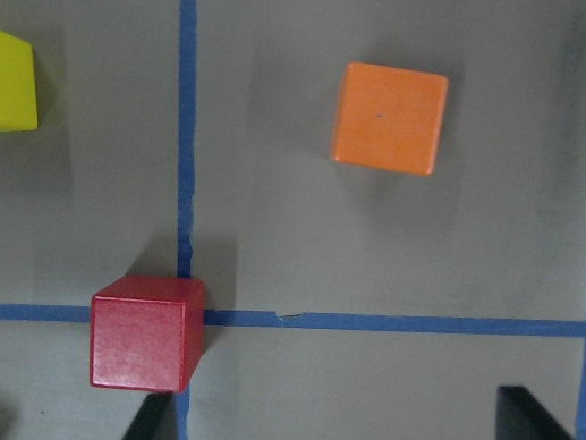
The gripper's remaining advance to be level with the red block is 11 cm.
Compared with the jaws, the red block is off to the left.
